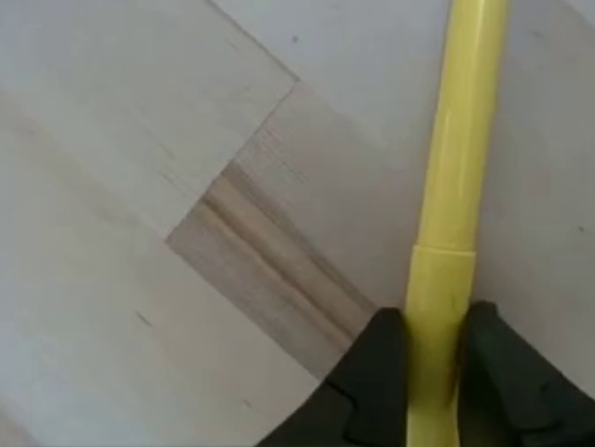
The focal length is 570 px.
Is it the case that point (23, 227) lies farther from the camera than point (459, 232)?
Yes
the depth at point (384, 299), in mm?
113 millimetres
Depth of point (350, 25) from the viewer, in mm?
111 millimetres
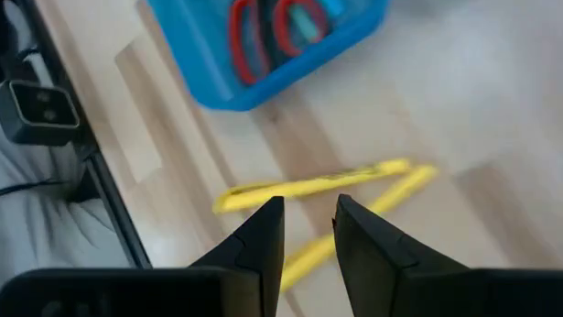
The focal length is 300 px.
Is it the case that point (254, 6) lies farther from the camera than point (168, 147)?
No
the depth at point (167, 246), in mm?
248 millimetres
Depth of point (170, 181) from the viewer, in mm?
248 millimetres
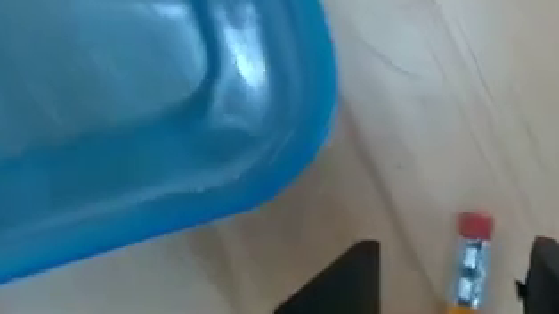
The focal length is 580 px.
the depth at point (2, 91), in mm?
129 millimetres
Depth of point (554, 182) from the viewer, in mm?
122 millimetres
